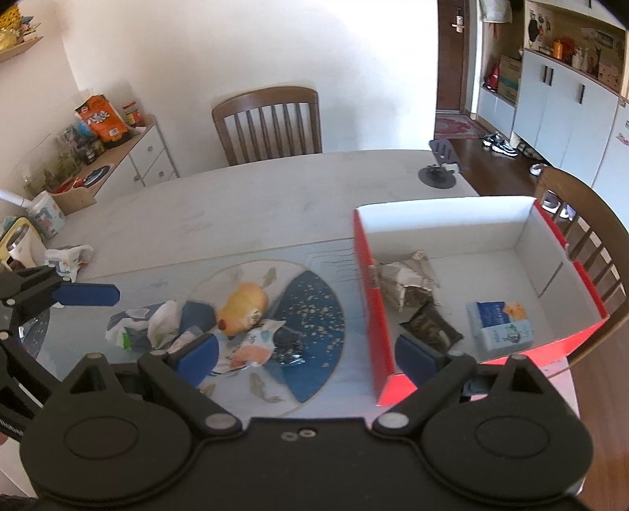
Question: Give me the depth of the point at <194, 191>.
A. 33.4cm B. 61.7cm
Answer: B. 61.7cm

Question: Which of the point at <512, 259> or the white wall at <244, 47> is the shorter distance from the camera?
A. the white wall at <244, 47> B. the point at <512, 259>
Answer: B. the point at <512, 259>

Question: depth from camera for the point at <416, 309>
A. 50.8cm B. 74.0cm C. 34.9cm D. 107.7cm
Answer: C. 34.9cm

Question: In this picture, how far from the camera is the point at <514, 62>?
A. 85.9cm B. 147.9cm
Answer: B. 147.9cm

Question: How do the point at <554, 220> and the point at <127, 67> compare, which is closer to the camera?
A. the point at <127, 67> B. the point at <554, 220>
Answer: B. the point at <554, 220>

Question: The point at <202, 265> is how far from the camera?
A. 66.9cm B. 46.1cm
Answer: B. 46.1cm

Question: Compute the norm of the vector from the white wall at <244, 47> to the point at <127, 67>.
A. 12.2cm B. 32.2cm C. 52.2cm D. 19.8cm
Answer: C. 52.2cm

